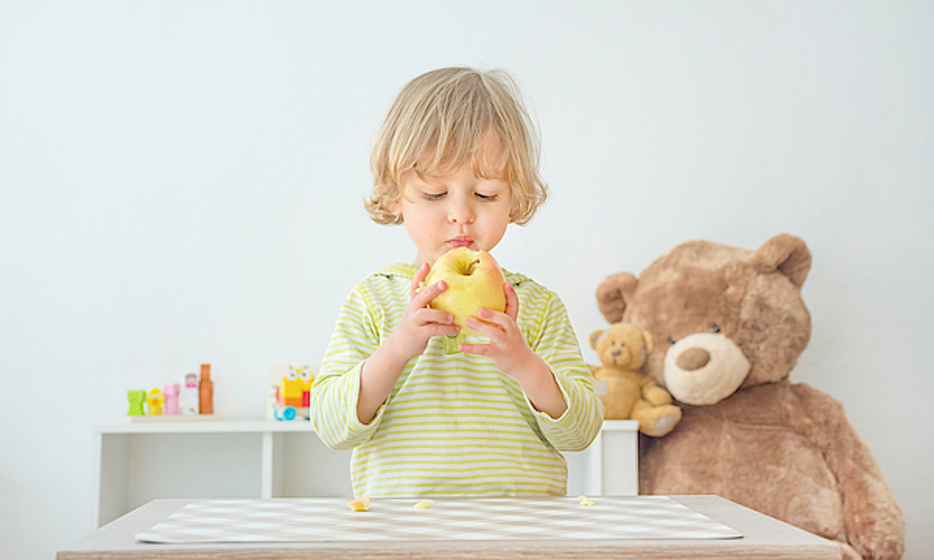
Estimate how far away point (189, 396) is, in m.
1.877
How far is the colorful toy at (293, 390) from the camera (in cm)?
182.3
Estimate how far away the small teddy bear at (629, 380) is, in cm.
172.9
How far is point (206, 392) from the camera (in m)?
1.887
